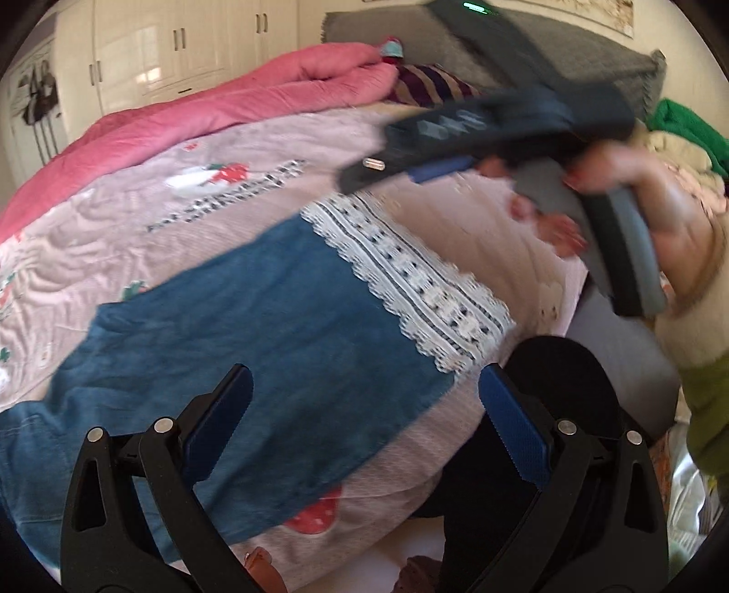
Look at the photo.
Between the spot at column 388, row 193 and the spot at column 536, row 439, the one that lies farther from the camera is the spot at column 388, row 193.
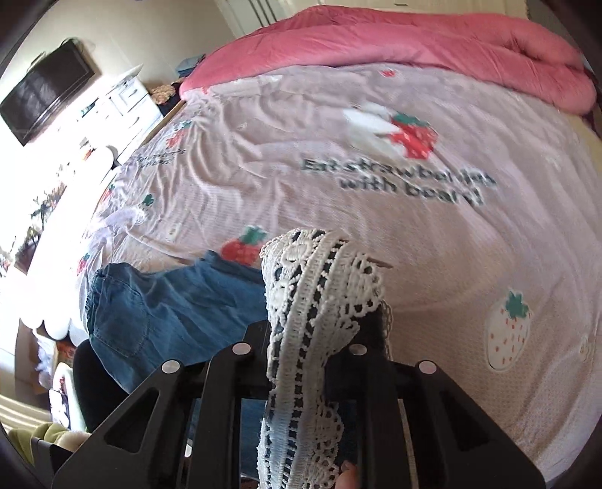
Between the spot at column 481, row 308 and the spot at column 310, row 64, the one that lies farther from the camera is the spot at column 310, row 64.
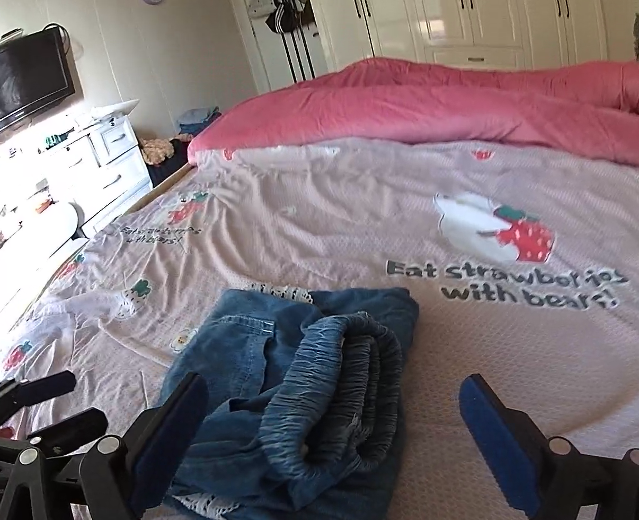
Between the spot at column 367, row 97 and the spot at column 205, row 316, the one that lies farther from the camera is the spot at column 367, row 97.
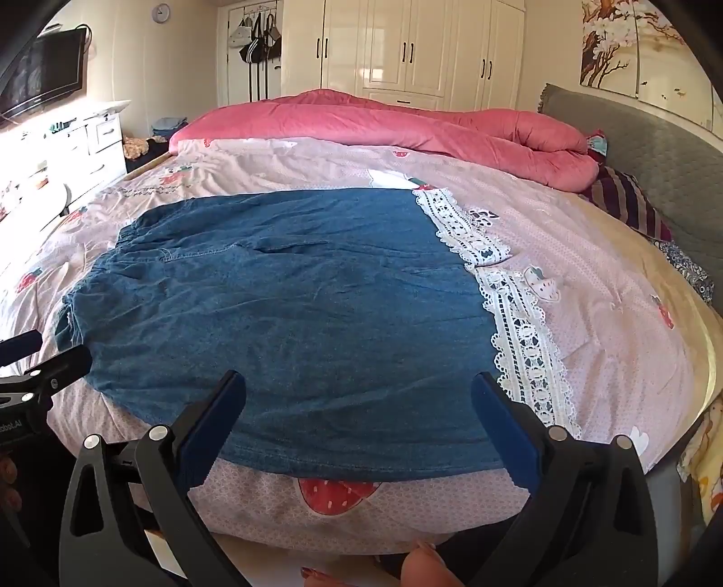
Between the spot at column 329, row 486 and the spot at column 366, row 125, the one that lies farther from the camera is the spot at column 366, row 125.
